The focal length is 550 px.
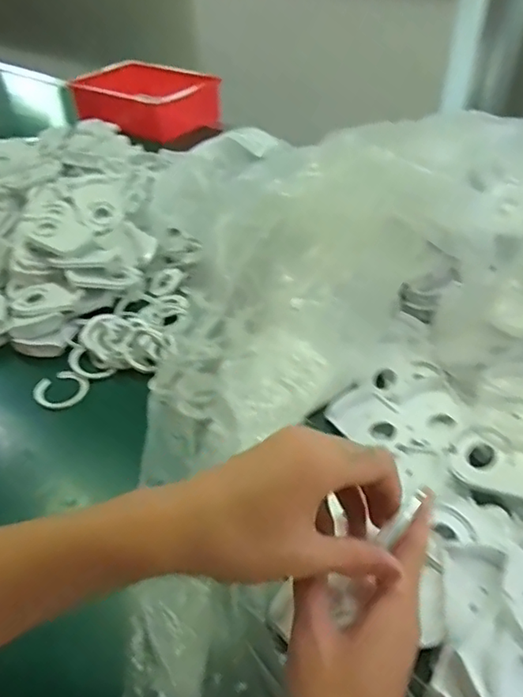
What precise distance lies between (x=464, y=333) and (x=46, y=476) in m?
0.42

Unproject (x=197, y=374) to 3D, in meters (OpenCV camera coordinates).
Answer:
(-0.066, 0.027, 0.575)

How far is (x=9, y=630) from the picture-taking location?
0.29 metres

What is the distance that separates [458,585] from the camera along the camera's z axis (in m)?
0.38

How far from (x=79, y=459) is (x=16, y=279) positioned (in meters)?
0.29

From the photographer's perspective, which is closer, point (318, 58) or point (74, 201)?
point (74, 201)

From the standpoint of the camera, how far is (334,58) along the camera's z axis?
2.07 meters

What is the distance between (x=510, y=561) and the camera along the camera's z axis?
381mm

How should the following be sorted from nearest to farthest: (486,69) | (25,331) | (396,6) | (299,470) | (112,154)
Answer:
(299,470) → (25,331) → (486,69) → (112,154) → (396,6)

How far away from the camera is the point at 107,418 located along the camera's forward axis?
559 millimetres

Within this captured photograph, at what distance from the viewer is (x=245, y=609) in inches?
15.04

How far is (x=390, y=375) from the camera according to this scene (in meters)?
0.57

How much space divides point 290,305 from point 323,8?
1.84 meters

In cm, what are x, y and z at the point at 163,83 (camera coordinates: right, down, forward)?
(-24.9, -67.1, 140.4)

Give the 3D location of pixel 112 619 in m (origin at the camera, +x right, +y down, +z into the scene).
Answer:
(-0.125, 0.228, 0.466)

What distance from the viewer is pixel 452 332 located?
0.56 metres

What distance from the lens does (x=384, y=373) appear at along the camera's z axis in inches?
22.45

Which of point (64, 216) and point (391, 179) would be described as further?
point (64, 216)

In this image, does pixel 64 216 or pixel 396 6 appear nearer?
pixel 64 216

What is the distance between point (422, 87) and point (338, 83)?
1.110 ft

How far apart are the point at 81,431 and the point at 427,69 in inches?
84.09

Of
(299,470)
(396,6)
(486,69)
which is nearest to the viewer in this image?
(299,470)

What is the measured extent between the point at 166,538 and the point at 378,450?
11.9 centimetres
